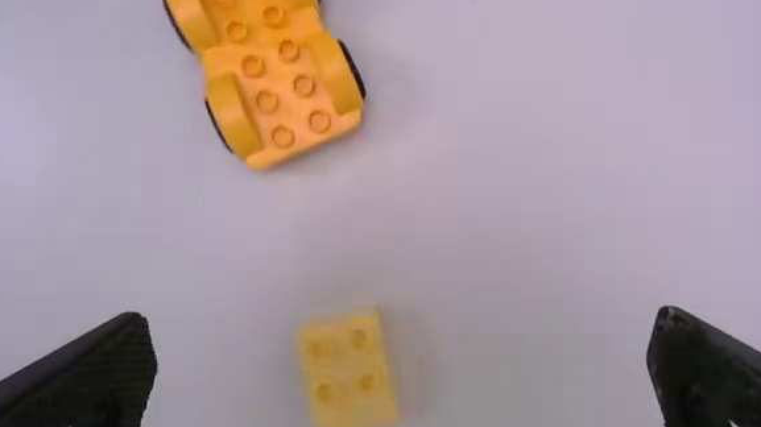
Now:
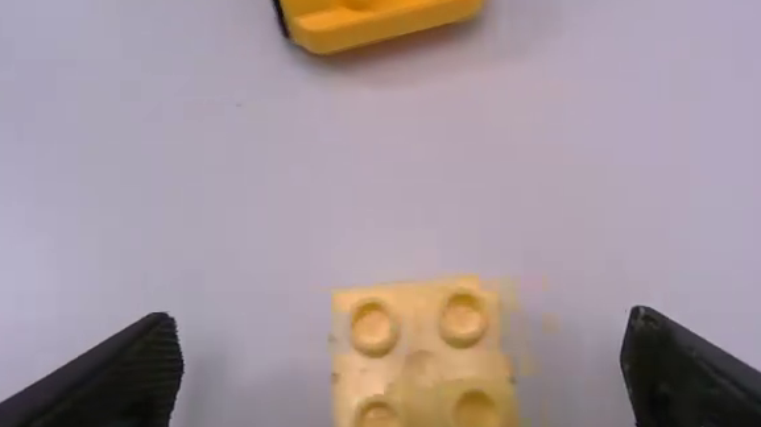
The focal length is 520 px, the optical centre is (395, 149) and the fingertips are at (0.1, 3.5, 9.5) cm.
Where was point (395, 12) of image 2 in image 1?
[308, 145]
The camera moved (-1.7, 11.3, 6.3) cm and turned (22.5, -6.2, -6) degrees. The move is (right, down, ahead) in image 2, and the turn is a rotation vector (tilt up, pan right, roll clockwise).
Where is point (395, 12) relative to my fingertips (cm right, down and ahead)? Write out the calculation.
Match in image 1: (308, 145)
Lens distortion: small
Corrected for the turn = (308, 145) rotated by (-22.5, 6.2, 6) degrees = (351, 351)
Parallax in y = 351 - 12 = 339 px
Pixels from centre = 351 - 149 = 202 px
Depth = (focal length * move down - pixels from centre * move ahead) / parallax = (520 * 11.3 - 202 * 6.3) / 339 = (5876 - 1272.6) / 339 = 4603.4 / 339 = 13.6 cm
Right of the camera = (x - centre x) * depth / focal length = (395 - 395) * 13.6 / 520 = 0.0 cm
Down from the camera = (y - centre y) * depth / focal length = (12 - 149) * 13.6 / 520 = -3.6 cm
From the fingertips = (right, down, depth) - fingertips = (0.0, -3.6, 13.6) - (0.1, 3.5, 9.5) = (-0.1, -7.1, 4.1) cm
Between the fingers? no
